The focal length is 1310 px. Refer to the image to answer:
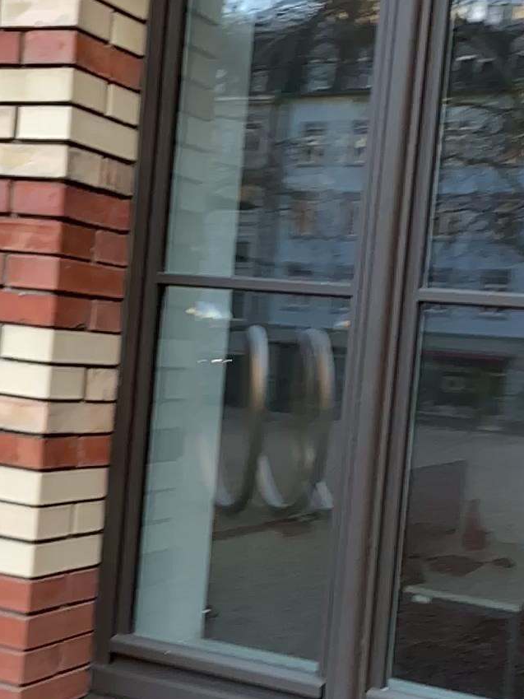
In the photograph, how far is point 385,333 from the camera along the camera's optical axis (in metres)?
2.47

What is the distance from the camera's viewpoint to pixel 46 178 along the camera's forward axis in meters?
2.57

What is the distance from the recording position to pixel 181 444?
10.1 ft

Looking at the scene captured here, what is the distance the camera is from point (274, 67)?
4.83 meters

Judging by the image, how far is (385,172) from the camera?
2473 mm

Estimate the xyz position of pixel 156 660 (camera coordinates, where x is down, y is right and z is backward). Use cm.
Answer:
(64, -22, -269)

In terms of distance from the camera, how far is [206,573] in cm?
323

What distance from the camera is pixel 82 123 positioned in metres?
2.56

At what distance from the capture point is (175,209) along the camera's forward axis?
9.70 ft

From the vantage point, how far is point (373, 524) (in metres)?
2.44
